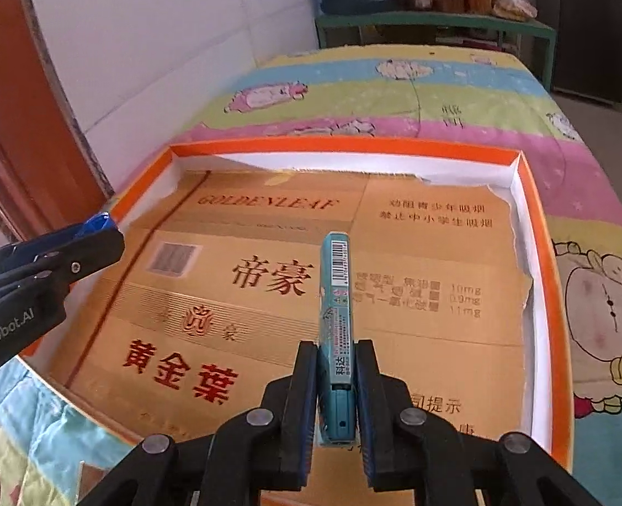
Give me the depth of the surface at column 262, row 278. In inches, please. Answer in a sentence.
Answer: Relative to the camera, the surface at column 262, row 278 sits at a depth of 7.7 inches.
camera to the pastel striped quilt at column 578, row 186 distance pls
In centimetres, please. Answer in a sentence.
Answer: The pastel striped quilt at column 578, row 186 lies at roughly 21.2 centimetres from the camera.
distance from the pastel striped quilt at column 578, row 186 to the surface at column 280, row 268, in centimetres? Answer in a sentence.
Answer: The real-world distance between the pastel striped quilt at column 578, row 186 and the surface at column 280, row 268 is approximately 24.8 centimetres.
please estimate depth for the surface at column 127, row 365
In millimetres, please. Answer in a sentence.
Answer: Measured from the camera, the surface at column 127, row 365 is 174 millimetres away.
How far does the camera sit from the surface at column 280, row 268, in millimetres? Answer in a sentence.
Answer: From the lens, the surface at column 280, row 268 is about 199 millimetres away.
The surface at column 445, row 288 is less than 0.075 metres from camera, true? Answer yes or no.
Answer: No.
